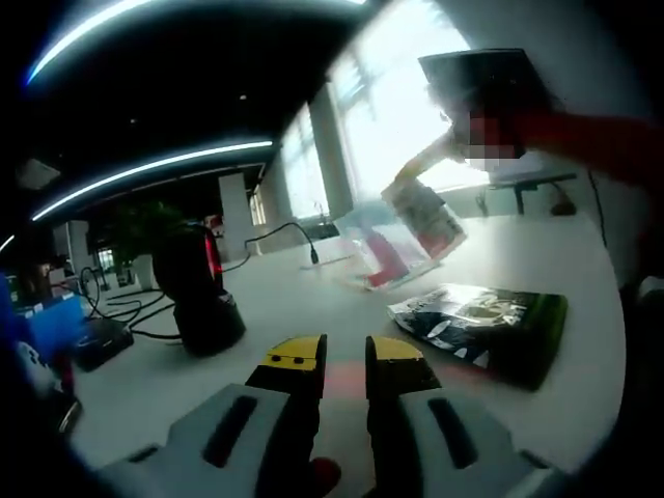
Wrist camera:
Query: What's the distance from my viewpoint to the surface at (351, 54) (feet)? Tell me briefly.
Result: Estimated at 5.8 feet.
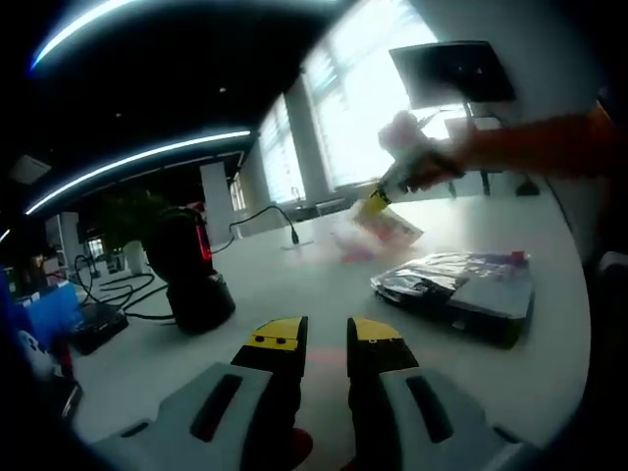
Query: What's the distance from my viewpoint to the surface at (418, 294) (feet)? Tell me briefly.
Result: Estimated at 0.5 feet.
